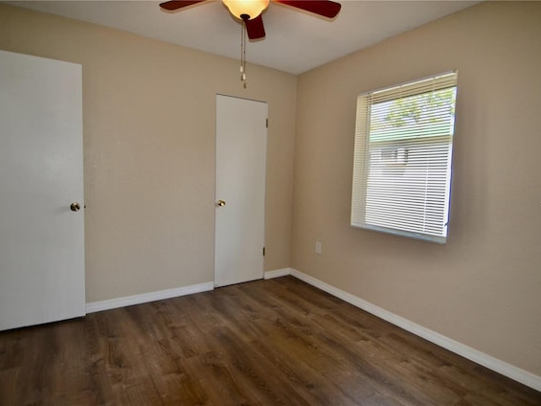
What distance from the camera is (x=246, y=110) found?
3536 millimetres

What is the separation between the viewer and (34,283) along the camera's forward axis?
248cm

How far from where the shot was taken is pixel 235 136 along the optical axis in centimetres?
348

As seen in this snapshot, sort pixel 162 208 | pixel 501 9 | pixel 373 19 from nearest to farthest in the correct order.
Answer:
pixel 501 9, pixel 373 19, pixel 162 208

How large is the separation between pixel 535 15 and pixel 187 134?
9.13ft

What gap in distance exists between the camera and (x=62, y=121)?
248 centimetres

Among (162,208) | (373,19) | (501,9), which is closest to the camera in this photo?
(501,9)

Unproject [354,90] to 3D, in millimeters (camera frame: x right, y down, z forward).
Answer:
(831, -1110, 3134)

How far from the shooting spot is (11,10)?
238cm

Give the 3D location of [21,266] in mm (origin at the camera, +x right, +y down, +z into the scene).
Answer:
(-1922, 491, 2423)

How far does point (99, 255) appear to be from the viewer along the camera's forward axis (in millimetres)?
2823

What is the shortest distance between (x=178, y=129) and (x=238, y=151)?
0.70 m

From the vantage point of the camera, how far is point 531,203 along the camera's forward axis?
6.46 feet

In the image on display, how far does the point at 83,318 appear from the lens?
8.86ft

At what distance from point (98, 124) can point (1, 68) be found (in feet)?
2.33

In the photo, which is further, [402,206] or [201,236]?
[201,236]

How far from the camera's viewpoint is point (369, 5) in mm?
2262

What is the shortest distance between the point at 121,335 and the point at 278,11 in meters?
2.75

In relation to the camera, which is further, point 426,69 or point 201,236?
point 201,236

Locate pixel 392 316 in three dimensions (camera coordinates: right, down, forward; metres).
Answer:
(1.07, 1.00, 2.79)

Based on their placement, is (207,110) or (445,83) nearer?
(445,83)

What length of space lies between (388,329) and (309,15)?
260 cm

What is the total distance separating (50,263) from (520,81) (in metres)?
3.60
